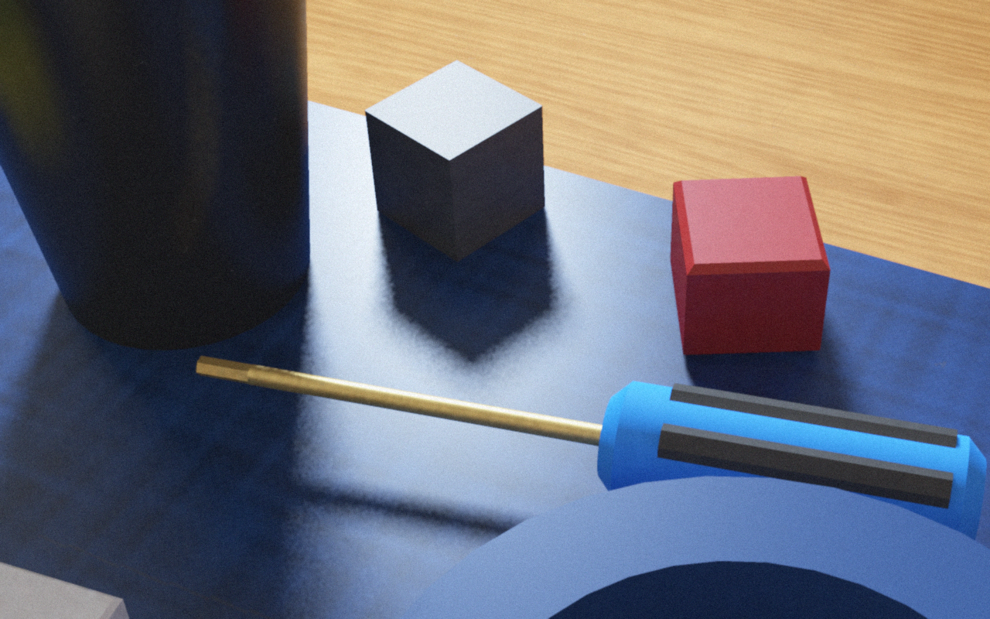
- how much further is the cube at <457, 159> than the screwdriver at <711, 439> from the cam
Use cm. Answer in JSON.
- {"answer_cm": 5.3}
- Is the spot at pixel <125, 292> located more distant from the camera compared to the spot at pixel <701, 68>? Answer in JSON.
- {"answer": false}
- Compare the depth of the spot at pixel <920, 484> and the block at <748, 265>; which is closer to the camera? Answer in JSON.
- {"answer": "spot at pixel <920, 484>"}
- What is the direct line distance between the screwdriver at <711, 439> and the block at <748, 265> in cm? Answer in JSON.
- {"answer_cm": 4.2}
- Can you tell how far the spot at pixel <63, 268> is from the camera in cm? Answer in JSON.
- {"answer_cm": 28.1}
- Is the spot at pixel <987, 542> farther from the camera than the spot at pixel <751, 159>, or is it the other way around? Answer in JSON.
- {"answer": "spot at pixel <751, 159>"}
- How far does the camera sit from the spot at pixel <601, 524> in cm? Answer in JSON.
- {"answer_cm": 22.0}
